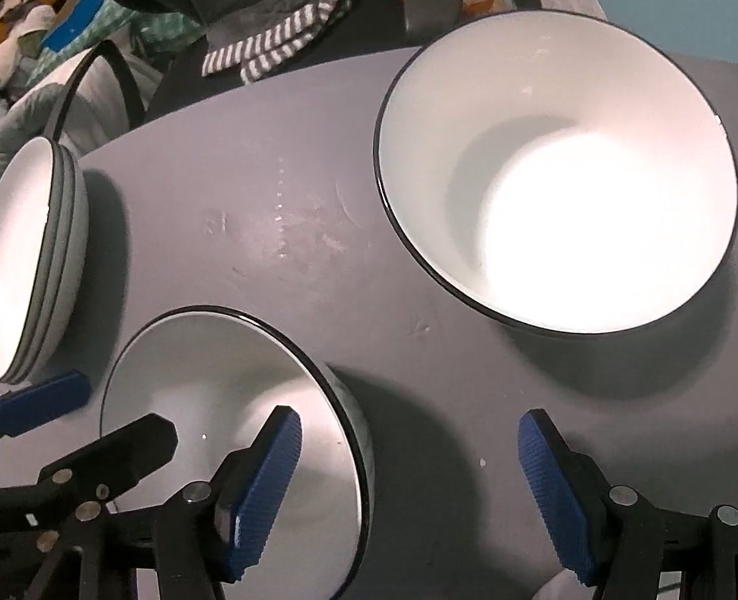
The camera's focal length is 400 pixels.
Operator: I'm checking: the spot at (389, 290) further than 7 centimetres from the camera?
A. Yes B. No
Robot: A. Yes
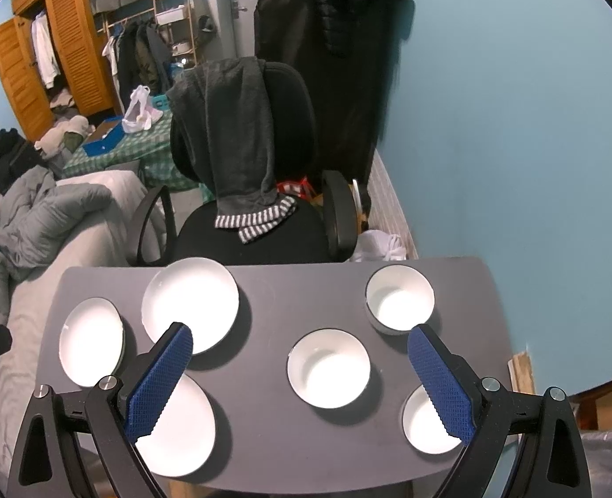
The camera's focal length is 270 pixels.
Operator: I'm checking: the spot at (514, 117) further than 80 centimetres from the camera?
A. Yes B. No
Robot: B. No
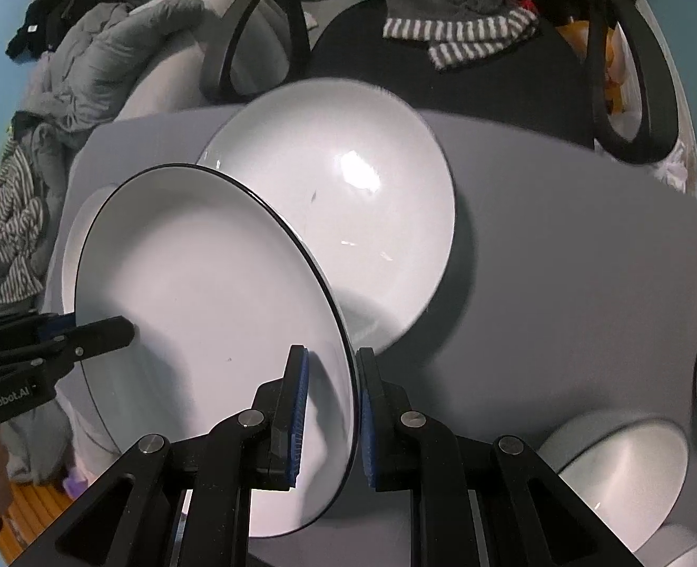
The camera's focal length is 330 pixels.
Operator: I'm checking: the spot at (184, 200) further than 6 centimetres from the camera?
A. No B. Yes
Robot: B. Yes
